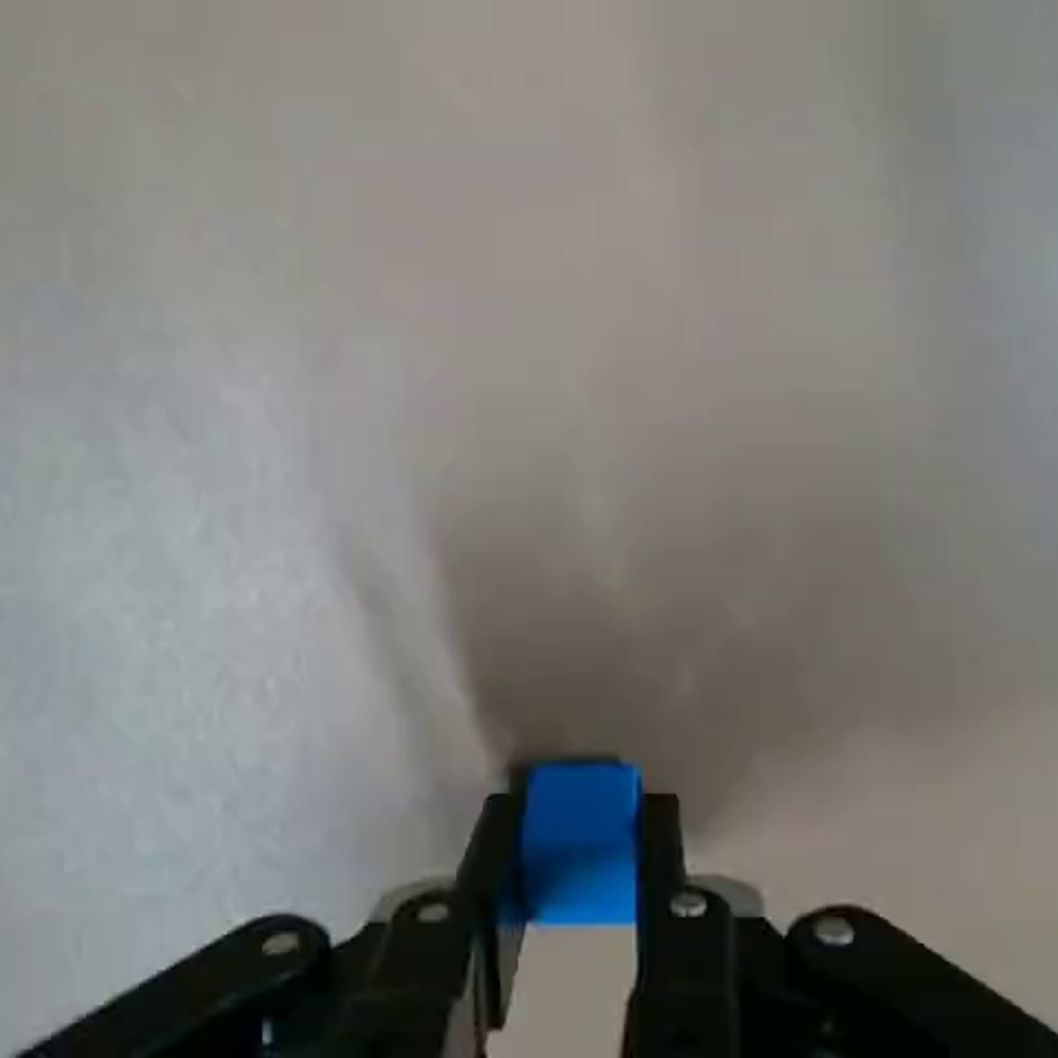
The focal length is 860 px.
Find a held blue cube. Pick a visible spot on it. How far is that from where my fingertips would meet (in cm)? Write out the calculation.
Where the fingertips would meet: pixel (588, 831), depth ~ 15.6 cm
Held blue cube: pixel (580, 836), depth ~ 13.5 cm
Forward = object depth - fingertip depth = 13.5 - 15.6 = -2.1 cm
Right of the fingertips ~ 0.0 cm
Down from the fingertips ~ -0.7 cm
Total distance = sqrt(forward**2 + right**2 + down**2) = sqrt((-2.1)**2 + 0.0**2 + (-0.7)**2) = 2.2 cm
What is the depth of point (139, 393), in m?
0.138
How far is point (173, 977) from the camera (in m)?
0.097
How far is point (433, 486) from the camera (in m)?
0.143
